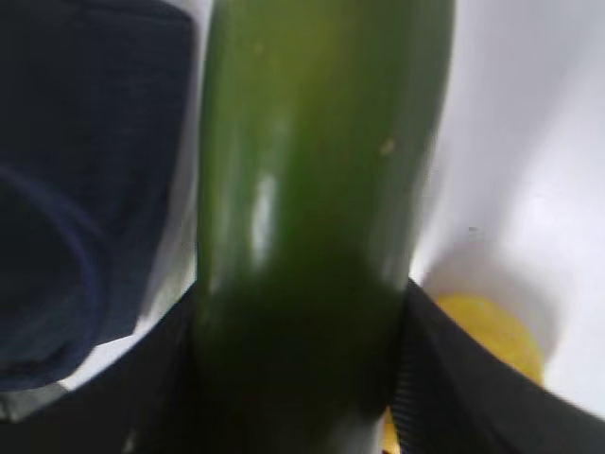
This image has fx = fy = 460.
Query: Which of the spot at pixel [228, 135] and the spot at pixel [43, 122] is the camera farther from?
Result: The spot at pixel [43, 122] is farther.
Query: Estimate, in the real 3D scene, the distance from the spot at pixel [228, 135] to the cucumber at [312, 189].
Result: My estimate is 16mm.
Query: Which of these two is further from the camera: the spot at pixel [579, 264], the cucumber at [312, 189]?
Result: Probably the spot at pixel [579, 264].
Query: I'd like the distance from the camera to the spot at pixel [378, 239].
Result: That's 79mm.
